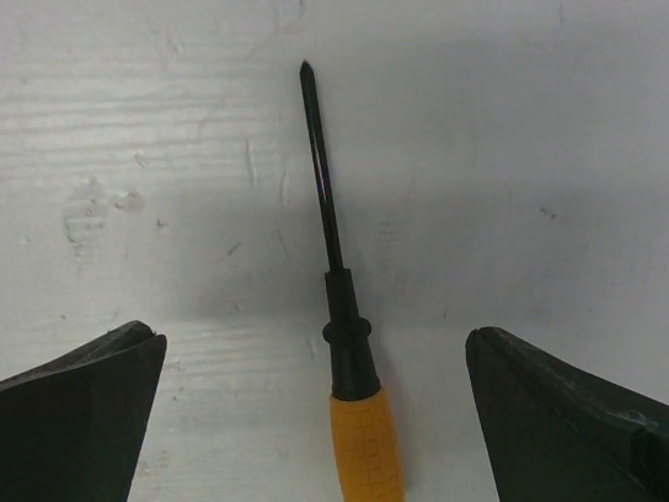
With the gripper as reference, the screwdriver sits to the right.
